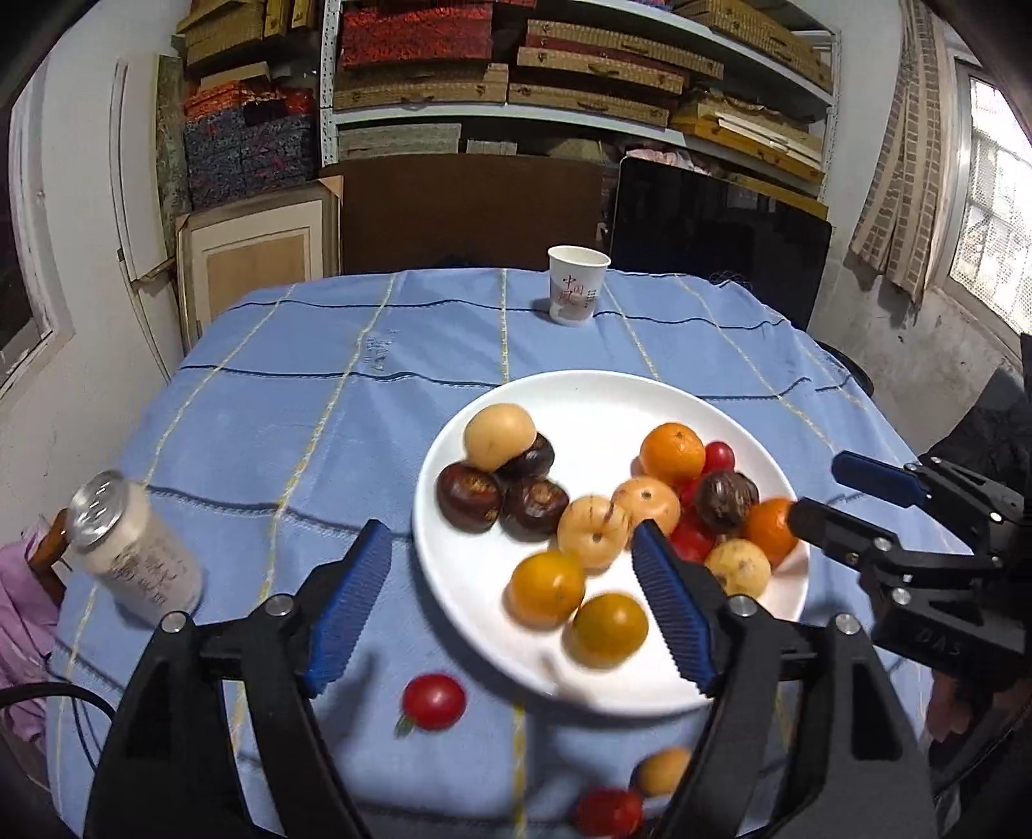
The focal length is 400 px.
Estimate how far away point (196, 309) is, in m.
1.016
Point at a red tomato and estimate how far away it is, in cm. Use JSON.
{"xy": [718, 452], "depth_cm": 25.6}
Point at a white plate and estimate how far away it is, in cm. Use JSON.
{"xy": [596, 417], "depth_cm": 30.9}
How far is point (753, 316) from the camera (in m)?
0.534
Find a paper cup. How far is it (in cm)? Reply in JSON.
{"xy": [575, 269], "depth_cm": 40.3}
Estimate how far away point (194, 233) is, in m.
0.903
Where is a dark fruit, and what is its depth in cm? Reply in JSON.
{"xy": [467, 494], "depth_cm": 22.0}
